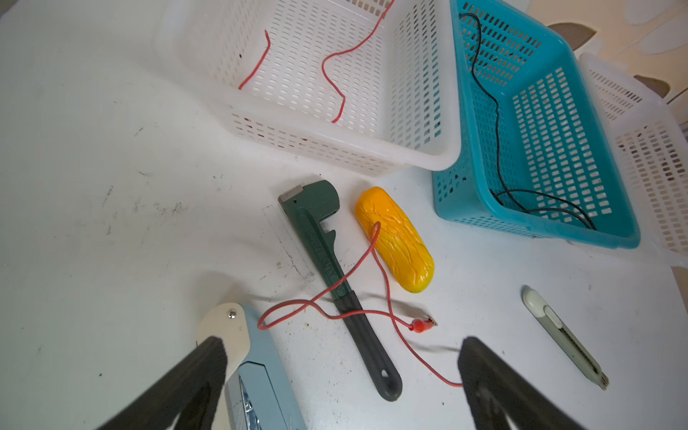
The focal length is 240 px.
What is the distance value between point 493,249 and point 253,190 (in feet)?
1.12

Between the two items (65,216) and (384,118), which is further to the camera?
(384,118)

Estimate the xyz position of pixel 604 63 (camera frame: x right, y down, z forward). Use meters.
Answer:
(0.476, -0.258, 0.437)

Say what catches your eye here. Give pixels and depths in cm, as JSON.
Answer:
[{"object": "yellow corn-shaped toy", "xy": [395, 239], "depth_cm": 25.6}, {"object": "wrench", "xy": [323, 253], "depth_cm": 25.3}, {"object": "utility knife", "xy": [561, 335], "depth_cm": 32.9}, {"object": "grey-blue stapler", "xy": [257, 371], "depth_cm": 18.4}]

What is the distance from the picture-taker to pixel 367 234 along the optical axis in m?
0.28

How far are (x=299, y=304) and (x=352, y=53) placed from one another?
345 mm

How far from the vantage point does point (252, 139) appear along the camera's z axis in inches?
10.56

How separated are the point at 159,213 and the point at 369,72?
32.9 centimetres

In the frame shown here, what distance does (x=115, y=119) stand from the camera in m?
0.24

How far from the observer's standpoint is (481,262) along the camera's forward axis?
33.7 centimetres

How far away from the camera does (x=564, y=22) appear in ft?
1.40

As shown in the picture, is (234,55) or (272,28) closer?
(234,55)

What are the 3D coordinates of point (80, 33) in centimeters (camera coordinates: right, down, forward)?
(-27.5, -17.7, 25.1)

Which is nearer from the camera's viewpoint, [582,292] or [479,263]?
[479,263]

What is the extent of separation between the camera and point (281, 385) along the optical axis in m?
0.19

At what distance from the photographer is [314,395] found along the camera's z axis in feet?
0.73

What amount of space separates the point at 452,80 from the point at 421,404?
32.6cm

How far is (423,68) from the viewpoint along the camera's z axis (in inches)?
11.86
